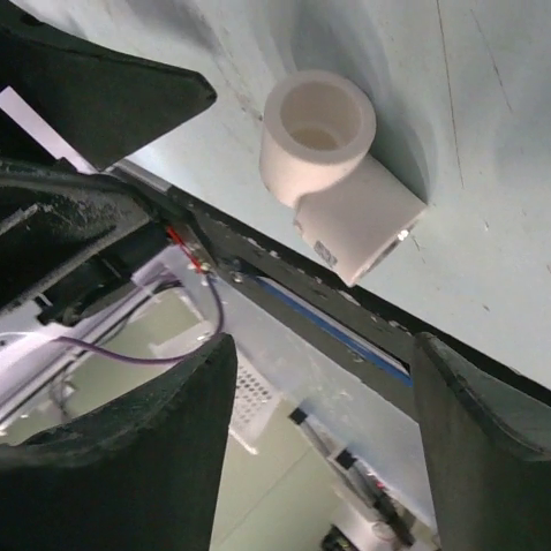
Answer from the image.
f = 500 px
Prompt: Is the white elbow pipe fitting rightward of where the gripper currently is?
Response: Yes.

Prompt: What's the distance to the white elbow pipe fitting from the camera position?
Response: It's roughly 157 millimetres from the lens.

